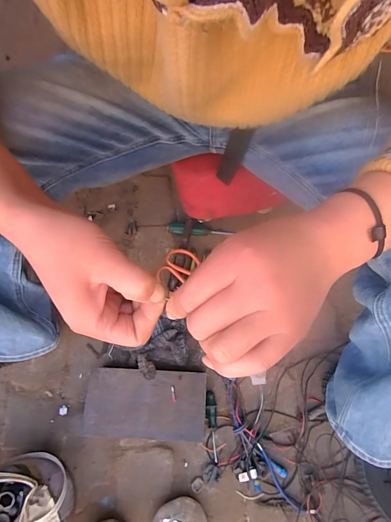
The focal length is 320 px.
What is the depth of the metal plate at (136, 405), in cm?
59.6
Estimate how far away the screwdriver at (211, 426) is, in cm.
62.3
